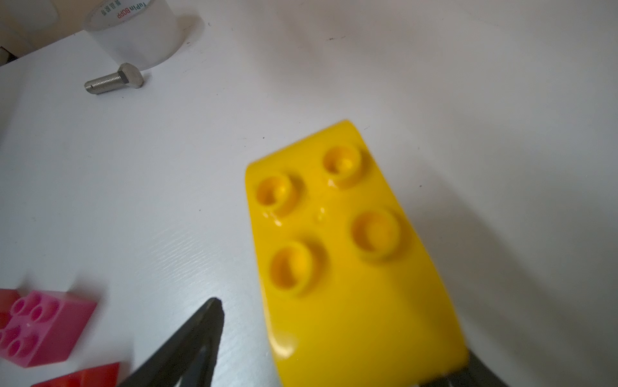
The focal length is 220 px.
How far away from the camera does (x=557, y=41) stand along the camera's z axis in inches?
7.27

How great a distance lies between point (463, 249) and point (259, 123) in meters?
0.173

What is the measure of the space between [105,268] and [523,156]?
0.296 m

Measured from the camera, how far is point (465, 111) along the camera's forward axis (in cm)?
16.6

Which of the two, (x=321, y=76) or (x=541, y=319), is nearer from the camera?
(x=541, y=319)

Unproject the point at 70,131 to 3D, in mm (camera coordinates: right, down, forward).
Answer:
(-252, -58, 226)

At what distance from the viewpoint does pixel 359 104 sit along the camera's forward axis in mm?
184

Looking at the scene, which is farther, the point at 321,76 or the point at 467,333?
the point at 321,76

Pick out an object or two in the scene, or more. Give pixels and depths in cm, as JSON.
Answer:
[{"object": "tape roll", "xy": [131, 33], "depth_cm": 24.3}]

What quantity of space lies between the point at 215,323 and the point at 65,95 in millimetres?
343

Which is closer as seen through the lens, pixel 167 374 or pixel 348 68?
pixel 167 374

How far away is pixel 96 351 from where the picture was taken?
0.424 ft

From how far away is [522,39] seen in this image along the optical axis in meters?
0.191

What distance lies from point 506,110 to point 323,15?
0.688 ft

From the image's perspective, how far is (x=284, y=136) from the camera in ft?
0.593

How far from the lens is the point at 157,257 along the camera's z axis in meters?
0.150

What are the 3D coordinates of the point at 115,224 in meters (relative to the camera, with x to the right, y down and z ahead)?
(-0.152, 0.024, 0.167)

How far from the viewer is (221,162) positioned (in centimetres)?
17.9
